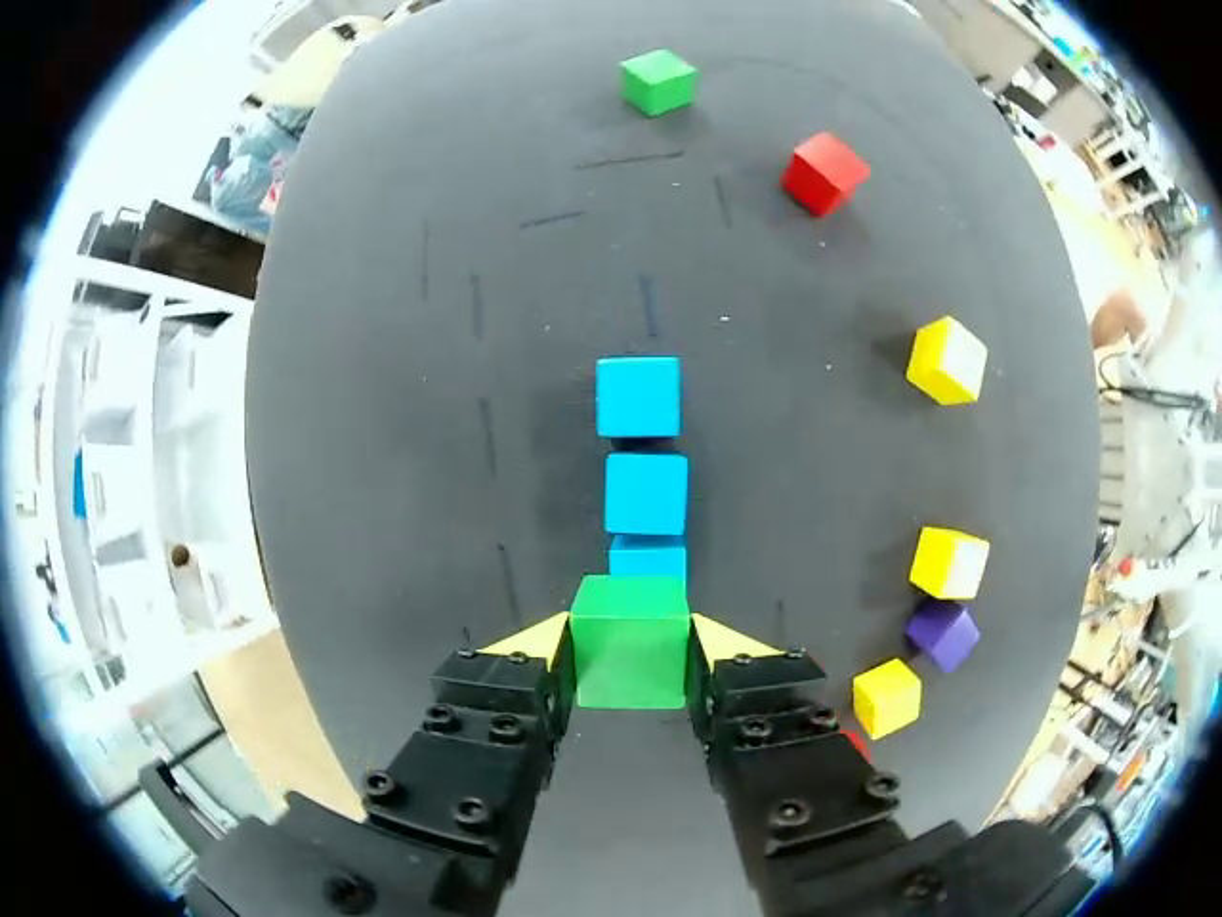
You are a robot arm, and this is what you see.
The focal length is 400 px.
Operator: How much is the width of the blue cube located at 634,386 (cm)? Format: JSON
Robot: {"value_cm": 3.1}
Operator: how far away is the yellow cube located at 888,688 from the camera in this shot
(in cm) Format: JSON
Robot: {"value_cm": 15.5}
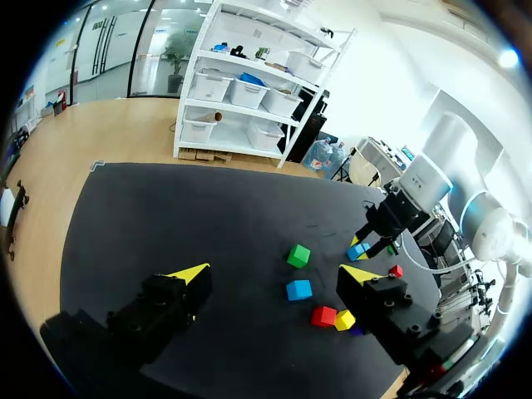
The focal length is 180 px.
Operator: How much is the width of the small green cube located at 300,253 (cm)? Format: JSON
Robot: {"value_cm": 3.7}
Operator: how far away is the red cube located at 324,316 from the camera in this shot
(in cm) Format: JSON
Robot: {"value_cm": 23.7}
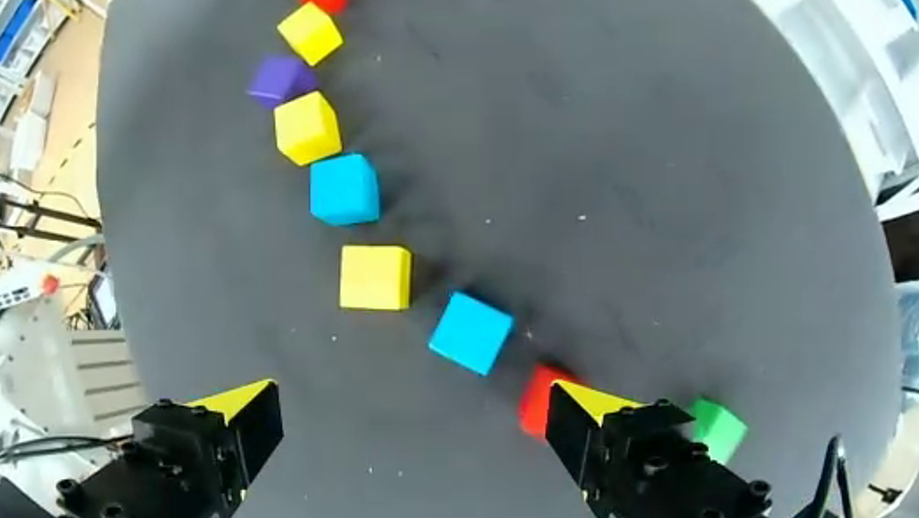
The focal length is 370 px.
Operator: How much is the width of the yellow cube located at 374,269 (cm)? Format: JSON
Robot: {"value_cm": 3.3}
Operator: how far away is the blue cube located at 472,330 from the camera in this shot
(in cm) Format: JSON
Robot: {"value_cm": 16.7}
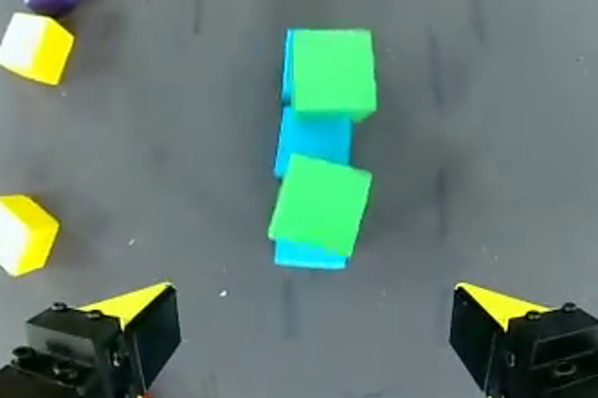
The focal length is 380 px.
Operator: How much is the width of the green cube located at 323,197 (cm)? Format: JSON
Robot: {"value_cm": 2.9}
Operator: how far away is the blue cube located at 314,137 from the camera in this shot
(in cm) Format: JSON
Robot: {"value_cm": 16.0}
